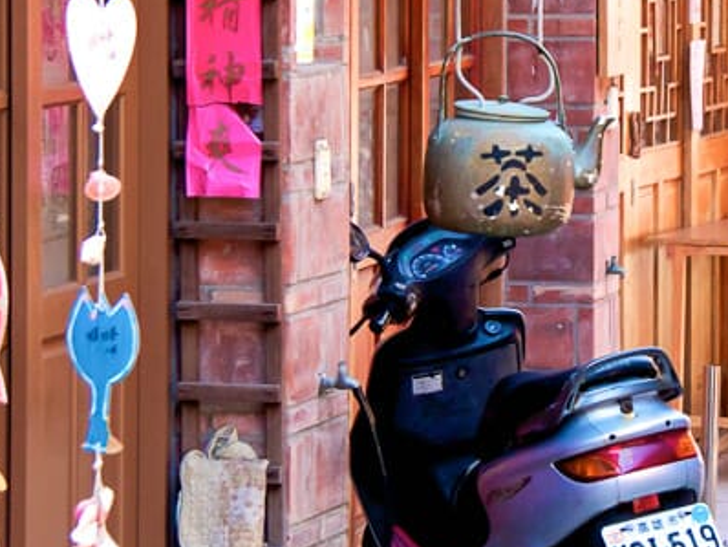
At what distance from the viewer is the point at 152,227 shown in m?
10.4

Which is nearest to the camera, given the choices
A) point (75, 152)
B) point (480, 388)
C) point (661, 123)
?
point (75, 152)

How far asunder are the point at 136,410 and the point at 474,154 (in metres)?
1.25

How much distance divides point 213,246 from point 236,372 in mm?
285

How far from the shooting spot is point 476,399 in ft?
39.2

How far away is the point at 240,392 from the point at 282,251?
327 mm

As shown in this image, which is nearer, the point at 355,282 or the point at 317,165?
the point at 317,165

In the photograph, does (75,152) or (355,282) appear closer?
(75,152)

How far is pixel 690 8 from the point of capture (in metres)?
17.2

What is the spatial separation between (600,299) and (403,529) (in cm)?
265

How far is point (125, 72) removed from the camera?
934 centimetres

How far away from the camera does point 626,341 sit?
1601 centimetres

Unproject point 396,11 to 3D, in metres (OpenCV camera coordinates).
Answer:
(0.09, -0.73, 13.16)

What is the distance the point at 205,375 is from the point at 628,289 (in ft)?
18.9

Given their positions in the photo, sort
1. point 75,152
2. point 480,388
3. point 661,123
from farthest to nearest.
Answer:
point 661,123, point 480,388, point 75,152

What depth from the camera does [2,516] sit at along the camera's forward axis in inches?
382

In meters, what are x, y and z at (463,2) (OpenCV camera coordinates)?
(0.30, -0.80, 13.92)

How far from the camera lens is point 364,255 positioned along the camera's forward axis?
38.3 ft

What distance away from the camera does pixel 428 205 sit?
11399 mm

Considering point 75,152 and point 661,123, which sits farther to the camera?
point 661,123

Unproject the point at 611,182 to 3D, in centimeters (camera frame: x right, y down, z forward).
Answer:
(78, -29, 1474)

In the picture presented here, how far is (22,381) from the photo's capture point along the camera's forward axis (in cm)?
966

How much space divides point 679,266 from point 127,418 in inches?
238
